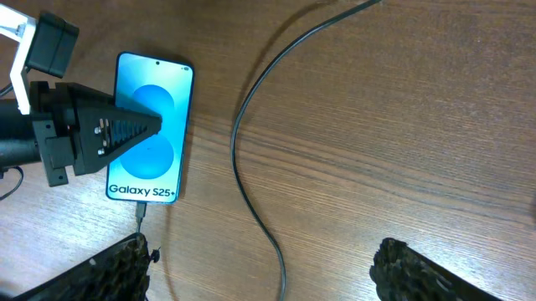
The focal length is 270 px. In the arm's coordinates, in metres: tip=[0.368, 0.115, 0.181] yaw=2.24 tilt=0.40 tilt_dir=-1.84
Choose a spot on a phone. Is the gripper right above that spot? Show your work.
Phone: pixel (153, 79)
Going straight down, the gripper lands at: (311, 163)
Offset right in the picture ≈ -0.159 m
Offset up in the picture ≈ 0.085 m
Picture right, in the arm's axes = (cos(yaw), sin(yaw)) = (cos(2.24), sin(2.24)) = (-0.620, 0.784)
Picture up, in the arm's axes = (-sin(yaw), cos(yaw)) = (-0.784, -0.620)
Move = offset right · picture right + offset up · picture up = -0.159 · (-0.620, 0.784) + 0.085 · (-0.784, -0.620) = (0.032, -0.177) m
Goal = tip + move = (0.368, 0.115) + (0.032, -0.177) = (0.400, -0.062) m
Length of the move = √(0.032² + (-0.177)²) = 0.180 m
Lined up (within 0.02 m)? 0.180 ≥ 0.02, so no
